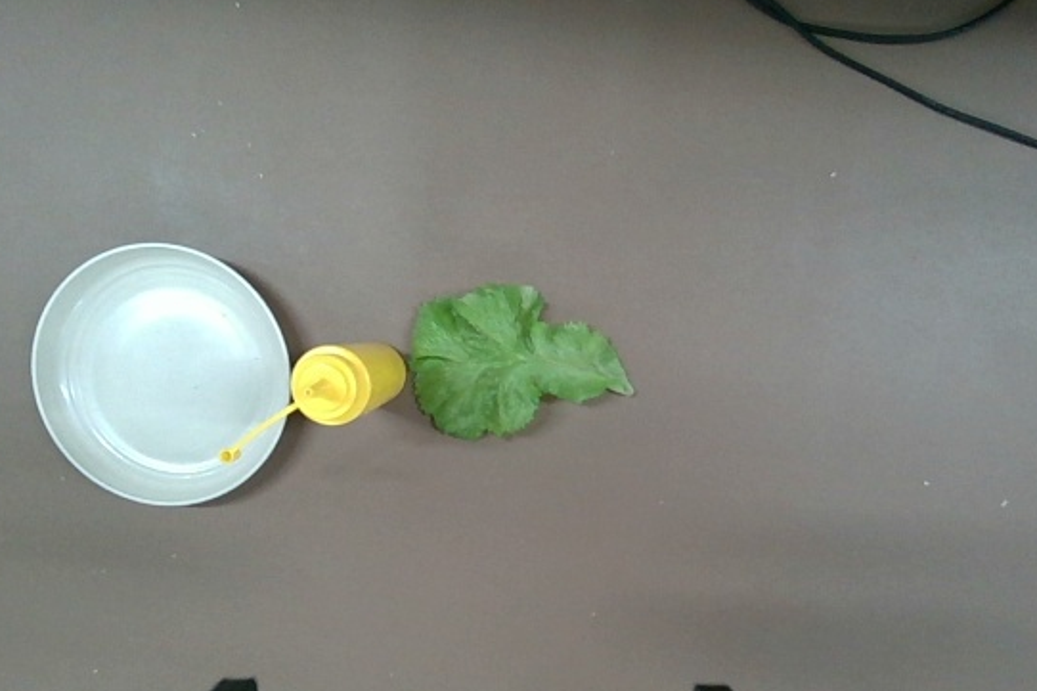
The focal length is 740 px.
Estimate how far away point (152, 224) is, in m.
0.566
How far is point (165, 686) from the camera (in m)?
0.614
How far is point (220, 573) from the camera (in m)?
0.600
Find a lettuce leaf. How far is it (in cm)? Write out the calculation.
Location: (490, 360)
Edges: (414, 386), (590, 327)
Size in pixels = √((590 - 414)² + (386 - 327)²) = 186 px
Physical size ≈ 14.2 cm
Distance = focal length × physical size / size in pixels = 740 × 14.2 / 186 = 56.5 cm
